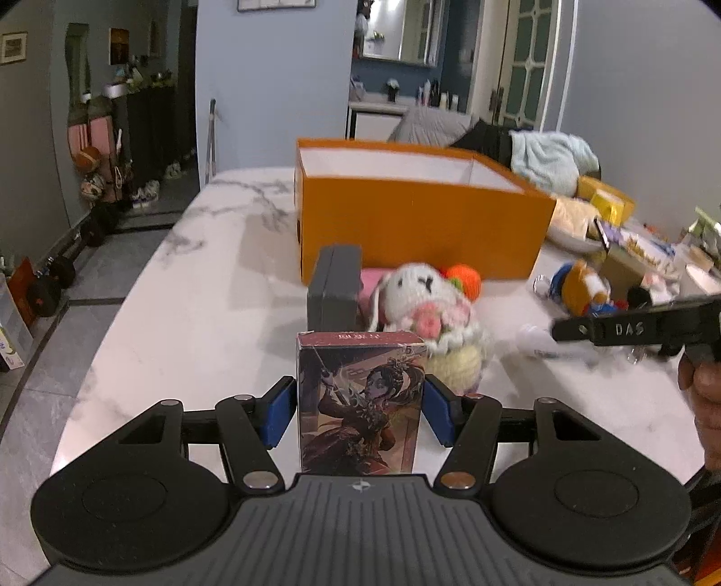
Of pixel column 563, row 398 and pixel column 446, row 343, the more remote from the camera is pixel column 563, row 398.
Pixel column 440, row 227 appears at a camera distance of 33 centimeters.
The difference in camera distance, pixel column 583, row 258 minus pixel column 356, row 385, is 37 centimeters.
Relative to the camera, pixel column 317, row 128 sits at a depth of 183 centimeters.
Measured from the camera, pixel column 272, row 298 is 33 centimeters away.
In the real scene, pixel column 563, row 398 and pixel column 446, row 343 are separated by 15 centimeters, point to point.
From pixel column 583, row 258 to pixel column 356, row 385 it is 55 centimeters.
